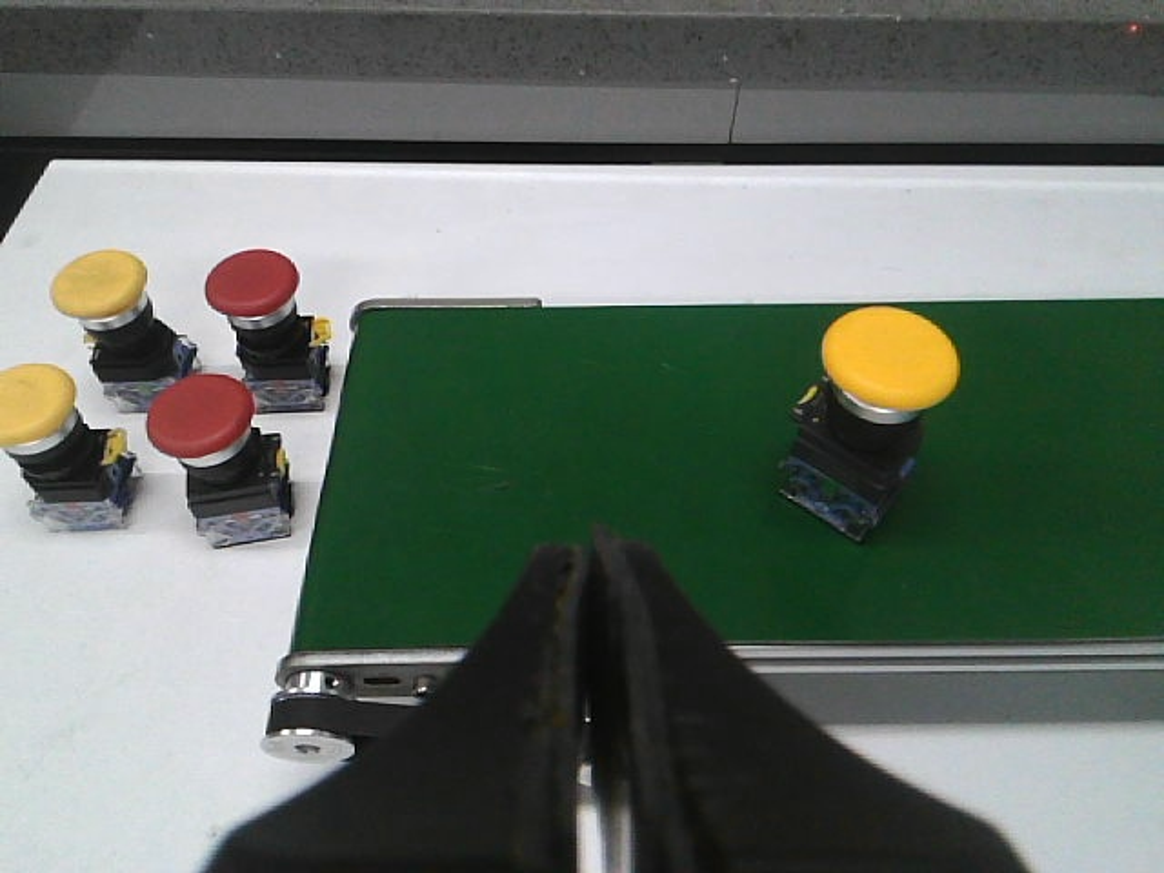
Prompt: Exceeds 5.2 cm in width: the yellow button at (892, 359)? True or false?
Response: False.

Prompt: Exceeds 1 cm in width: the red button at (251, 282)? True or false?
Response: True.

Prompt: Which is closest to the camera between the yellow button at (892, 359) and the green conveyor belt at (499, 431)?
Response: yellow button

